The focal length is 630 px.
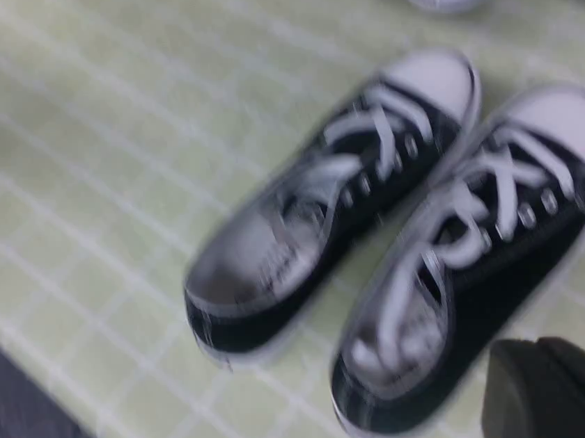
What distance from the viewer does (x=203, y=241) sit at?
0.45 meters

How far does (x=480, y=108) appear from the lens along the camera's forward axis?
48.2cm

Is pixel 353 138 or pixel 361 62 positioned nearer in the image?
pixel 353 138

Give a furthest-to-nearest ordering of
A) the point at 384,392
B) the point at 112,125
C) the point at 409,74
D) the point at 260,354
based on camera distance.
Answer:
the point at 112,125, the point at 409,74, the point at 260,354, the point at 384,392

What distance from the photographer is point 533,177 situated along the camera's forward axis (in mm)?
377

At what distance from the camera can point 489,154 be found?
15.50 inches

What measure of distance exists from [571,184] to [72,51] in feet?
1.37

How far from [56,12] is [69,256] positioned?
0.25 metres

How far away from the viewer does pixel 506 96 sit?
0.48 metres

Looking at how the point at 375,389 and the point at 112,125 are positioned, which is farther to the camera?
the point at 112,125

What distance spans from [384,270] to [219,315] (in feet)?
0.32

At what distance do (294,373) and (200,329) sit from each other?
7.5 centimetres

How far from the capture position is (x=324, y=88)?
50.7cm

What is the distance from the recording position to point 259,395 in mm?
395

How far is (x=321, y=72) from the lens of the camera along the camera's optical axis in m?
0.52

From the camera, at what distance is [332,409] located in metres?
0.39

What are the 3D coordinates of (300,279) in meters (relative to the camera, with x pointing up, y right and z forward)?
(-0.035, 0.005, 0.362)

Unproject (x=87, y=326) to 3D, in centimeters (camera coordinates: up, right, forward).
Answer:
(-7.4, -14.1, 42.9)

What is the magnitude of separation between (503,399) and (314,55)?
0.45 metres

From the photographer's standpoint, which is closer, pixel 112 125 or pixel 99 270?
pixel 99 270

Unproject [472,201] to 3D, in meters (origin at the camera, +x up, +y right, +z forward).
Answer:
(0.010, 0.104, 0.369)

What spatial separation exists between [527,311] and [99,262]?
29.4cm

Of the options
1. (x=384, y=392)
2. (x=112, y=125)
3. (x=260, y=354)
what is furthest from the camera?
(x=112, y=125)
